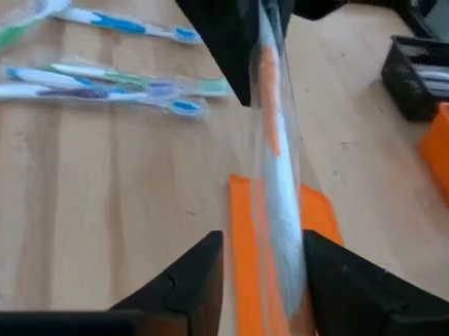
For the tool to point directly at the toothbrush at pixel 119,24, does it move up or down in the camera picture? up
Left of the end effector or right of it, where's the toothbrush at pixel 119,24? left
What is the Euclidean distance from the gripper fingertips to the orange sheet at pixel 319,220? Report lengths in cm. Just the number. 20.4
Say the depth of the toothbrush at pixel 119,24. Report lengths in cm. Just the number. 38.0
